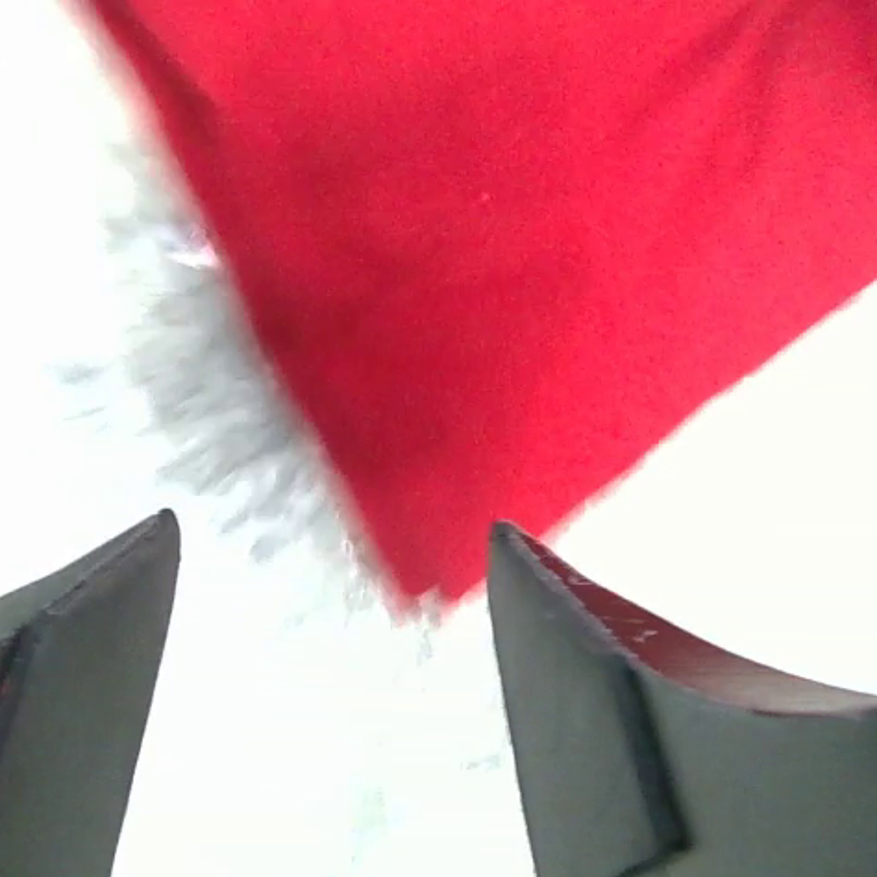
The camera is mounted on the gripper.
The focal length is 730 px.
**Question:** Is the separation between the red cloth at x=520, y=226 and the tool tip below 10 cm? True or false?
**Answer:** false

